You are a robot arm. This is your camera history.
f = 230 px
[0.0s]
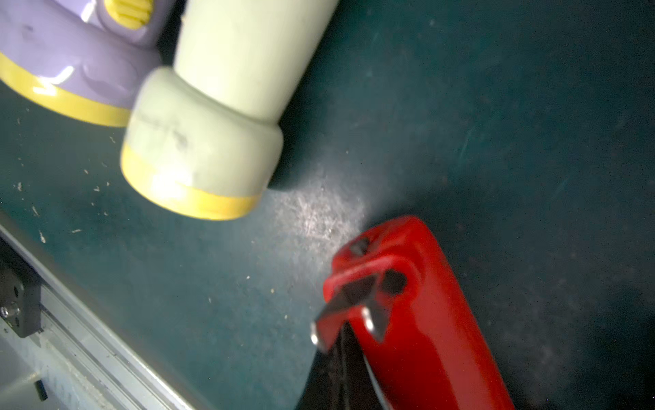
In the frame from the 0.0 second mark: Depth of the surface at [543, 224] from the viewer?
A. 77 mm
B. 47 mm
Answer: A
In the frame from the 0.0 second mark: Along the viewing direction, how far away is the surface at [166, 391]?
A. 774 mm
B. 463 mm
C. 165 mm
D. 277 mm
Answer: C
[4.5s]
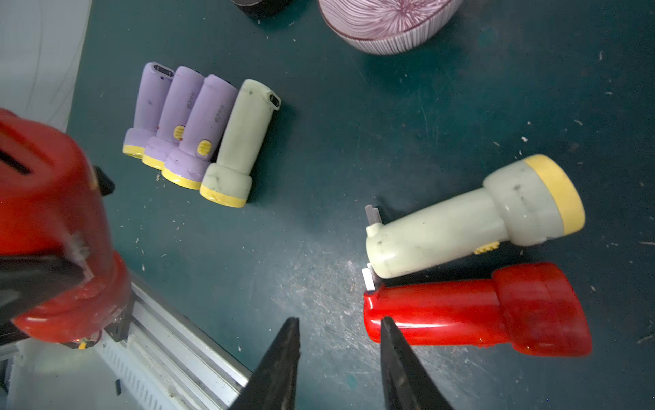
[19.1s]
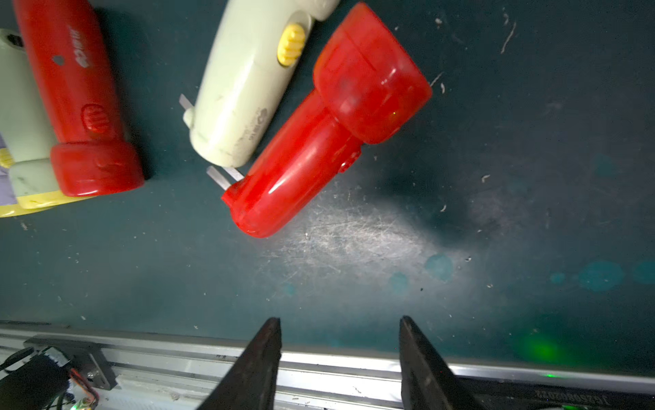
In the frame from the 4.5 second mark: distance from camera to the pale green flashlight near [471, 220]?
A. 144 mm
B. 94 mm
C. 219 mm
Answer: A
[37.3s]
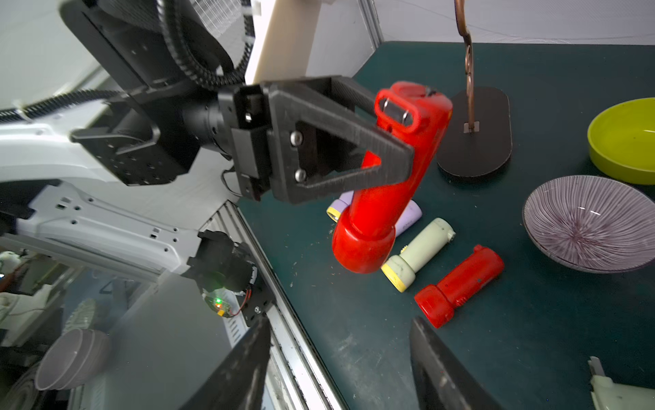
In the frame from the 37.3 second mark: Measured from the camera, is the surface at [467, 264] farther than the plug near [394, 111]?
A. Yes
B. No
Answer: A
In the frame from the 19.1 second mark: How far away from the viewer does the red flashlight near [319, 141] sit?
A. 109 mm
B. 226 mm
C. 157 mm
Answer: A
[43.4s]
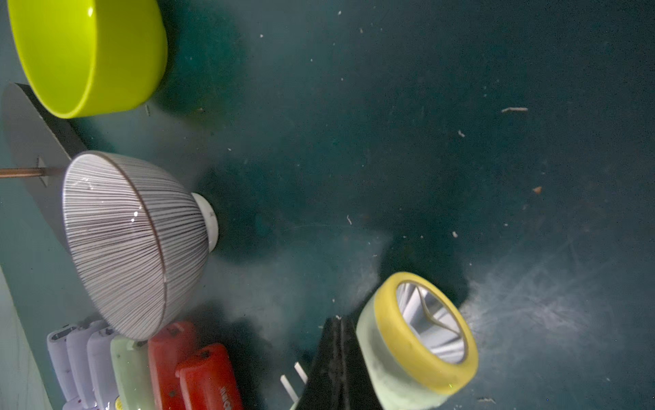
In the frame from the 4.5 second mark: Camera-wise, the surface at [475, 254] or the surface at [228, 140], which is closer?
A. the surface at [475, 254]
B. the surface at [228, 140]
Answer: A
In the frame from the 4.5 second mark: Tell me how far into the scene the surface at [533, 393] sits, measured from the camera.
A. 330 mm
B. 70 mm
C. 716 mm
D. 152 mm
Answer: D
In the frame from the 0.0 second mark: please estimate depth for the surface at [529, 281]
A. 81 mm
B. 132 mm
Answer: A
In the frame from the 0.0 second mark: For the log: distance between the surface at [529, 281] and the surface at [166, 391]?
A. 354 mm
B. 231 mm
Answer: B
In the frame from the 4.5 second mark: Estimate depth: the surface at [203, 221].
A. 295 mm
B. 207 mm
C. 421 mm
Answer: A
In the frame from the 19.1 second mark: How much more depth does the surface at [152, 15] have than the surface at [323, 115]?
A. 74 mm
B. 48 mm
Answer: B
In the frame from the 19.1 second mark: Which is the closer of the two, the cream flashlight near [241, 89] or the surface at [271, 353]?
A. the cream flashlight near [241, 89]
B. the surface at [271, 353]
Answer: B
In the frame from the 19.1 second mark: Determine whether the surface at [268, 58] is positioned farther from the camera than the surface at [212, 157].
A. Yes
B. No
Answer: B
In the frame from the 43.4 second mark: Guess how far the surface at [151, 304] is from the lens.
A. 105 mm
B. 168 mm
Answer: B
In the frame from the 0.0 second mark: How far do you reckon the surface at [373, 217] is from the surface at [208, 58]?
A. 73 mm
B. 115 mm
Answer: A
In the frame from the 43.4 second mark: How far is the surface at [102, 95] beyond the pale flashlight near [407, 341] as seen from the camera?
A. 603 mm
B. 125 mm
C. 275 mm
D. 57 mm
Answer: D
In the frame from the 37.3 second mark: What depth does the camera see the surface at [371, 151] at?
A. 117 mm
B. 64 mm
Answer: A
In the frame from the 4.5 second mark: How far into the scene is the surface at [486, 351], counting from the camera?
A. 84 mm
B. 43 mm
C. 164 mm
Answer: C
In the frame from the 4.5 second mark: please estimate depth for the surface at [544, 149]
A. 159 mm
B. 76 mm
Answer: A
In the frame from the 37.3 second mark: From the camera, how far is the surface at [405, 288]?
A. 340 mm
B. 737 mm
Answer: A
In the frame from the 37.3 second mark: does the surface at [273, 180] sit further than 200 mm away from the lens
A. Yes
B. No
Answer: B
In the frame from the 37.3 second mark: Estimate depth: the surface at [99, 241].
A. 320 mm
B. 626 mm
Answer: A
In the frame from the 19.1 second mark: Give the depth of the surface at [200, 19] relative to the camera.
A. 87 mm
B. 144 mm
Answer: B
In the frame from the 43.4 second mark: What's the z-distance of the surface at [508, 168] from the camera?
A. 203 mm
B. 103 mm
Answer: B
